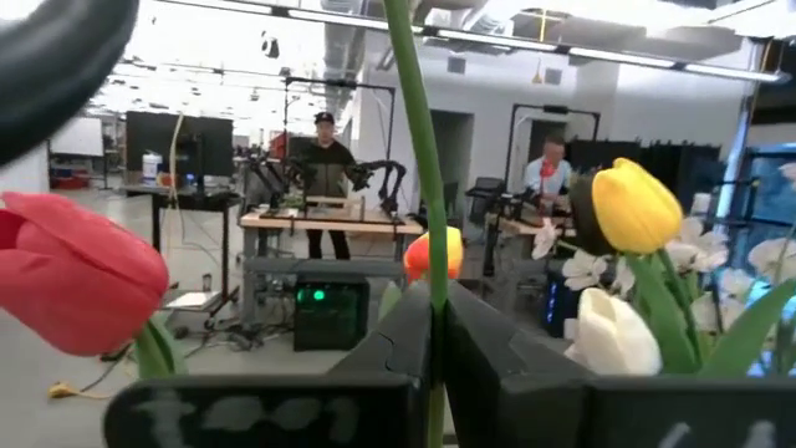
> For an observer opposite the camera and looking at it, does the yellow tulip at pixel (637, 207) appear to the right of the red tulip at pixel (83, 274)?
No
> Which of the yellow tulip at pixel (637, 207) or the red tulip at pixel (83, 274) does not have the other one to its right, from the camera's view?
The yellow tulip
> Someone ordered these by distance from the lens, farthest first: the red tulip at pixel (83, 274), then the yellow tulip at pixel (637, 207). Is that wrong or correct?
Wrong
